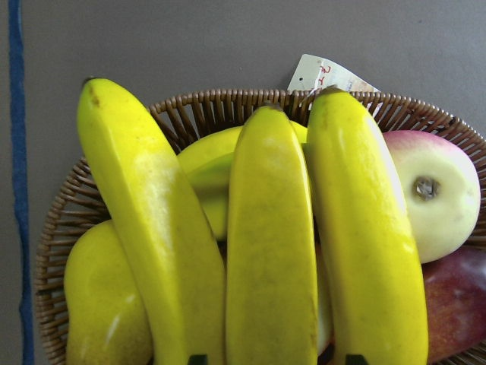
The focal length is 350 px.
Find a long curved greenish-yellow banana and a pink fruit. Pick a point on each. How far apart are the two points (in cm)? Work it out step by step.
Long curved greenish-yellow banana: at (372, 261), depth: about 14.9 cm
Pink fruit: at (437, 174), depth: about 18.4 cm
Difference in the image plane: about 6.0 cm
Depth difference = 18.4 - 14.9 = 3.5 cm
Distance = sqrt(difference in the image plane^2 + depth difference^2) = sqrt(6.0^2 + 3.5^2) = 6.9 cm
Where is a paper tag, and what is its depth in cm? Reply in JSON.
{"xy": [316, 72], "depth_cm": 25.4}
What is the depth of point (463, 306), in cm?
20.4
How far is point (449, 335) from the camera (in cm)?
20.3
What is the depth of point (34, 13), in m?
0.242
